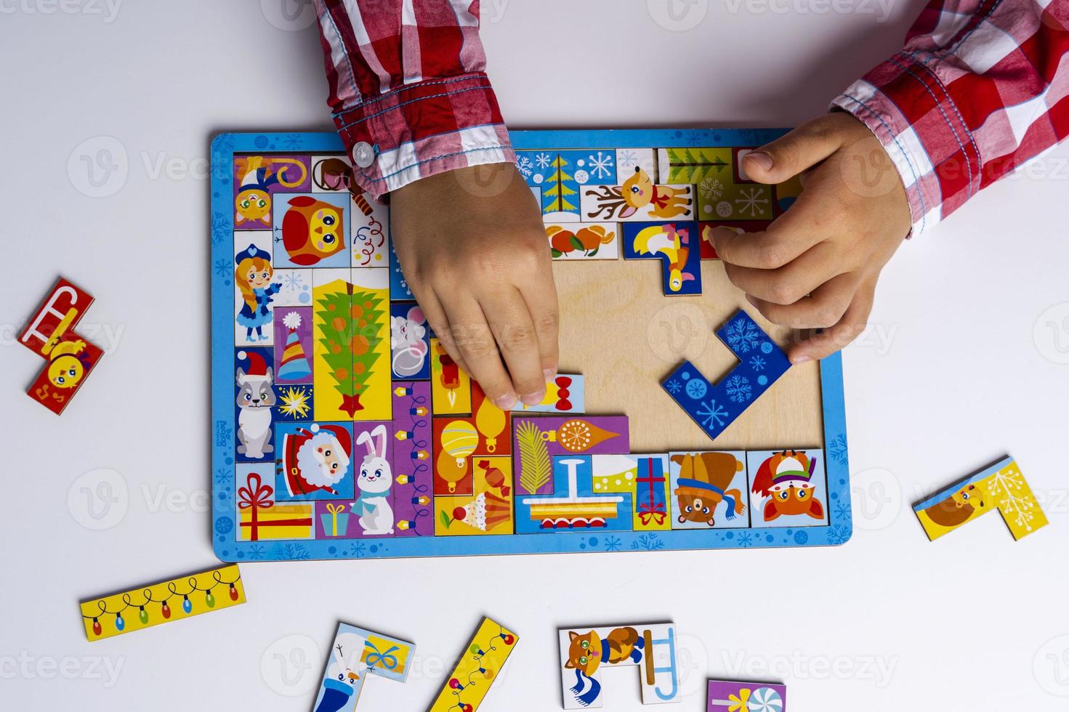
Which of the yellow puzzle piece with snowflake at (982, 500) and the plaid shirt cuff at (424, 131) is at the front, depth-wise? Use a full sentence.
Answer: Of the yellow puzzle piece with snowflake at (982, 500) and the plaid shirt cuff at (424, 131), nearest the camera position is the plaid shirt cuff.
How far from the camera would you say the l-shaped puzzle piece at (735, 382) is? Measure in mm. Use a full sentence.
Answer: From the lens, the l-shaped puzzle piece at (735, 382) is about 435 millimeters away.
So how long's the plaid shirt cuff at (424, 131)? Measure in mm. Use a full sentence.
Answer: End to end, the plaid shirt cuff at (424, 131) spans about 70 millimeters.
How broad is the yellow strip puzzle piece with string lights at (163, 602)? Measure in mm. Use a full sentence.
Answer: The yellow strip puzzle piece with string lights at (163, 602) is roughly 19 millimeters across.
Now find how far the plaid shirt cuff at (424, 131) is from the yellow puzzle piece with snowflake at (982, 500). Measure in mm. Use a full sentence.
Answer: The vector from the yellow puzzle piece with snowflake at (982, 500) to the plaid shirt cuff at (424, 131) has a length of 332 millimeters.
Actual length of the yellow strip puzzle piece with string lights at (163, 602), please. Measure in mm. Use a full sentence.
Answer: Physically, the yellow strip puzzle piece with string lights at (163, 602) is about 78 millimeters in length.
